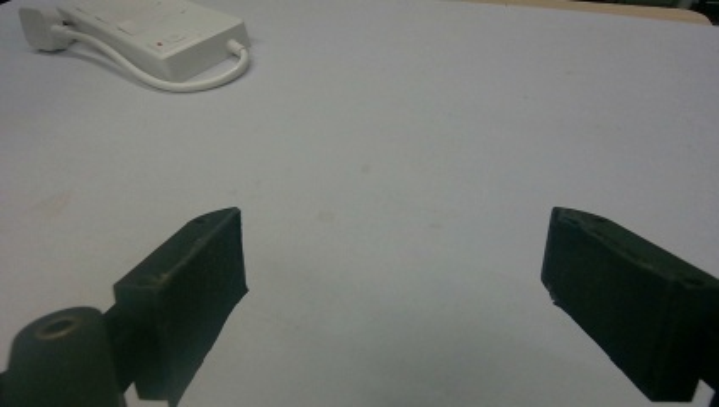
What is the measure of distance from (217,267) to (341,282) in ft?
0.320

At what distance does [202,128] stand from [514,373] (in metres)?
0.250

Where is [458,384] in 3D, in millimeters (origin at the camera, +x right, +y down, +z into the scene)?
(38, 68, 139)

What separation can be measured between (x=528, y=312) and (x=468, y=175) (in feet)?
0.286

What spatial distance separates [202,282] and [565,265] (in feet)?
0.269

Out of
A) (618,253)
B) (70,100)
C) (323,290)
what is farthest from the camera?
(70,100)

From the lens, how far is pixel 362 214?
201 mm

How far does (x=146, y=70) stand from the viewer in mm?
318

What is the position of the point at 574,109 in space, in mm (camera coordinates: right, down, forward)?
(149, -65, 253)

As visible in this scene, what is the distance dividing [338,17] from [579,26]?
240 millimetres

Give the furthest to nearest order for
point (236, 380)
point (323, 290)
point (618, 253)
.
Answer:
1. point (323, 290)
2. point (236, 380)
3. point (618, 253)

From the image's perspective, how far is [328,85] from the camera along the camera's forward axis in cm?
30.0

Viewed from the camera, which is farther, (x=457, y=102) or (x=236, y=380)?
(x=457, y=102)

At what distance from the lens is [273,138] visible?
10.06 inches

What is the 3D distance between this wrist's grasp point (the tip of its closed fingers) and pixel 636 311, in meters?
0.063

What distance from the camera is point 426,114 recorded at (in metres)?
0.261

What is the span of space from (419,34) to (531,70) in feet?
0.377

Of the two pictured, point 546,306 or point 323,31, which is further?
point 323,31

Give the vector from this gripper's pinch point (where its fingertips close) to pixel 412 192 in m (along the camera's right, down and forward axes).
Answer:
(0.022, -0.013, 0.097)

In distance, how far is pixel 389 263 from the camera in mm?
178

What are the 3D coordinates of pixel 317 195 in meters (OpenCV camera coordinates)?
(-0.024, -0.004, 0.213)

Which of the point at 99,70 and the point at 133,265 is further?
the point at 99,70

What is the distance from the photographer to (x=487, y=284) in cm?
16.7

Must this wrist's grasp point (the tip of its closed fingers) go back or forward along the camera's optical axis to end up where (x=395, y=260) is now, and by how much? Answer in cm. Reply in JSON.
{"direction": "forward", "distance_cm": 6.7}

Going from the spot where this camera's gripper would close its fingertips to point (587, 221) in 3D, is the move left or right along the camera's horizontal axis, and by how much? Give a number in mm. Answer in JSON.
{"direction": "right", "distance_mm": 44}

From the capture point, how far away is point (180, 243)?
0.247ft

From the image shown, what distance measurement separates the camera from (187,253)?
7.1 centimetres
